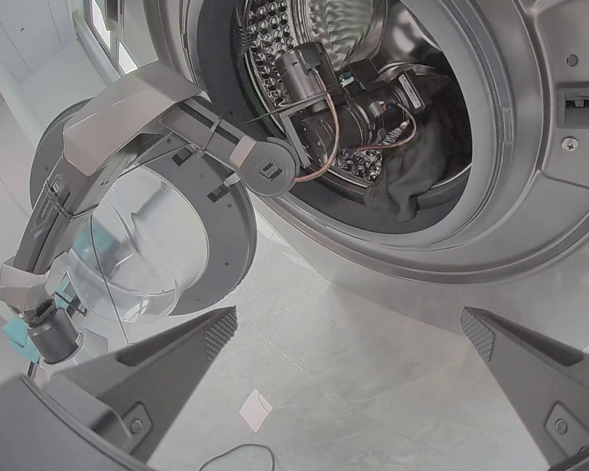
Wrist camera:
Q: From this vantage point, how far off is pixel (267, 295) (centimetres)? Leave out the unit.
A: 80
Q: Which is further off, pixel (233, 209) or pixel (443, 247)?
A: pixel (233, 209)
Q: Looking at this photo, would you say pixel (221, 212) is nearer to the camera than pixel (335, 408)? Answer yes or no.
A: Yes
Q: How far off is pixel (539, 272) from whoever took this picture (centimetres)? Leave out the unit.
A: 13
